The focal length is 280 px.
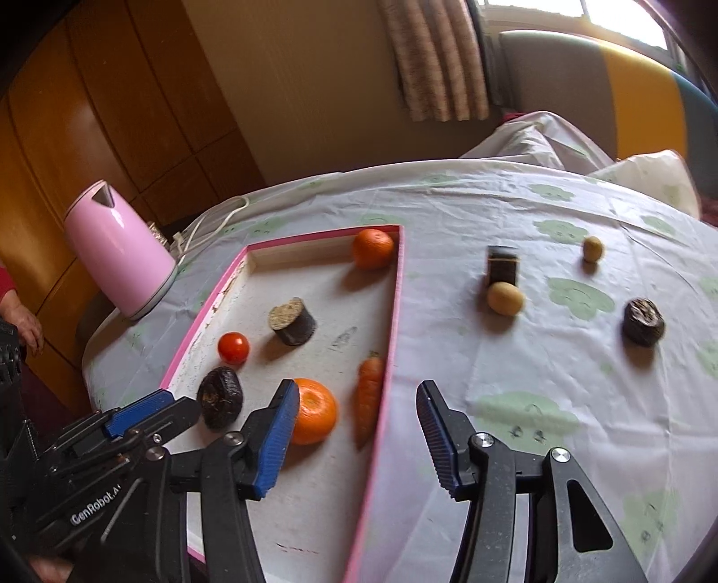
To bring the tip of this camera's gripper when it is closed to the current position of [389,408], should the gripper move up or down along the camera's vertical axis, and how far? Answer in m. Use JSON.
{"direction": "down", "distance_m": 0.025}

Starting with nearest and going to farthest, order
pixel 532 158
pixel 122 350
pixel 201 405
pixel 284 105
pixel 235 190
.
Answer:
pixel 201 405 → pixel 122 350 → pixel 532 158 → pixel 284 105 → pixel 235 190

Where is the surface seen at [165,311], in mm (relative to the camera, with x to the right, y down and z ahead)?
(-285, -2, 341)

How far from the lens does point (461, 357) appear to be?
0.179 m

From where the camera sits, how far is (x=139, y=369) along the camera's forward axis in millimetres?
269

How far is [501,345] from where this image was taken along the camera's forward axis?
175 millimetres

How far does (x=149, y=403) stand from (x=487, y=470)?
19.9 centimetres

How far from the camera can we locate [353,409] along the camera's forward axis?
0.172 metres

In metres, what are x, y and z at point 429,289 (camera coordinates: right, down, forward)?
(0.062, -0.020, 0.229)

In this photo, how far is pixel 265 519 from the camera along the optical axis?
13.0cm

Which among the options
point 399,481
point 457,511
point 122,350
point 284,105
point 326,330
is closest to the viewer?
point 457,511

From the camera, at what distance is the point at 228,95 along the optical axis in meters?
1.129

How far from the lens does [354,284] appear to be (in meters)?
0.253

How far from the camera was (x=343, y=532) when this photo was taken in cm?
11.9

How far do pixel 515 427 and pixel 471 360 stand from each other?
5.7 cm

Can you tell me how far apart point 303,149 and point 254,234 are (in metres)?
1.222

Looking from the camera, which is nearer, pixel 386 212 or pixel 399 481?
pixel 399 481

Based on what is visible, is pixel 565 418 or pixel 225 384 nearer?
pixel 565 418

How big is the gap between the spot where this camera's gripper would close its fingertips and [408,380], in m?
0.061

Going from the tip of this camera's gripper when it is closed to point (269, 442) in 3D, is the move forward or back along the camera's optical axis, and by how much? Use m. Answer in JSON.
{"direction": "back", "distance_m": 0.051}

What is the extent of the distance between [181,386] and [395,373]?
0.623 feet

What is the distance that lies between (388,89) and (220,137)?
3.211 feet

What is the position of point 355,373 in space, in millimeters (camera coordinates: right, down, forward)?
(-1, 43, 190)

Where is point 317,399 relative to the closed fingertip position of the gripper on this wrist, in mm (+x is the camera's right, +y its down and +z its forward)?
(-24, 13, 23)

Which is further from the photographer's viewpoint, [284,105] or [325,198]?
[284,105]

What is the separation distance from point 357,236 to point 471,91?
905 mm

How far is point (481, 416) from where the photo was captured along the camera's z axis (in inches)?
5.80
